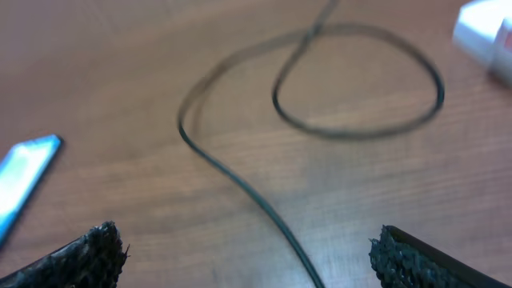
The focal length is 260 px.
**find the forward offset of the phone from the fingertips along the tool axis
Measure in inches.**
Approx. 8.3 inches.

**to reach the phone do the jaws go right?**
No.

